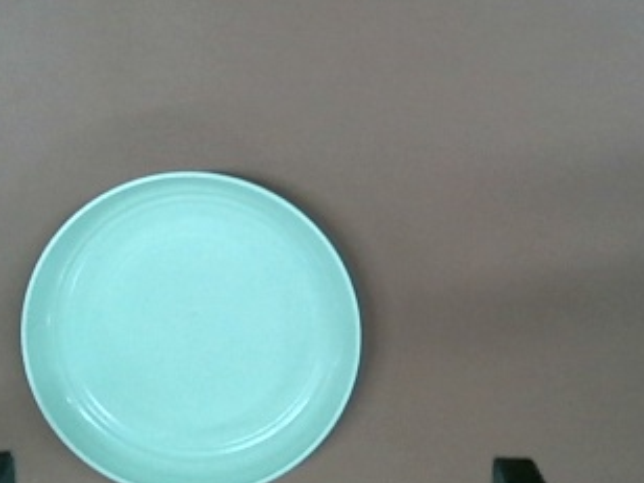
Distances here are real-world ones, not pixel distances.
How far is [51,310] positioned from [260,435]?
148mm

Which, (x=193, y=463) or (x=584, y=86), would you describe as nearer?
(x=584, y=86)

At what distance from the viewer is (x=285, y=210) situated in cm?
47.0

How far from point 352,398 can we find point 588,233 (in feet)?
0.58

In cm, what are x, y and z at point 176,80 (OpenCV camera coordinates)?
(-8.6, -9.6, 47.3)

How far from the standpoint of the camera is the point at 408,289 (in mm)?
500

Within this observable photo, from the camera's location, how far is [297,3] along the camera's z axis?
46.5cm

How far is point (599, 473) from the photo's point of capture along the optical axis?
526 millimetres

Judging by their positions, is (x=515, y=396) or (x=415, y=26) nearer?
(x=415, y=26)

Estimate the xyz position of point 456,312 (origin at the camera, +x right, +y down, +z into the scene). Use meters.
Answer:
(0.083, 0.043, 0.504)

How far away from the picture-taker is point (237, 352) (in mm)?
502

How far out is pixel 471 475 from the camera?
0.53 meters

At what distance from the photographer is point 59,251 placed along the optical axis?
18.57 inches

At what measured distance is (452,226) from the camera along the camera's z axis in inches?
19.42

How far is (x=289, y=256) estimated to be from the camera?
1.602 ft

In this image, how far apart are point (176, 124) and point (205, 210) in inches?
2.13

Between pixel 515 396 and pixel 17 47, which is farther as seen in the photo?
pixel 515 396

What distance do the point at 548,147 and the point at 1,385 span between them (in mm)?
368

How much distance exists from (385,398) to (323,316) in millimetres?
68

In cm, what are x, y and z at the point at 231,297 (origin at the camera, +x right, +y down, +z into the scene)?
(-5.5, 3.4, 49.5)

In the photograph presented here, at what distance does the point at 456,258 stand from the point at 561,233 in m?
0.07
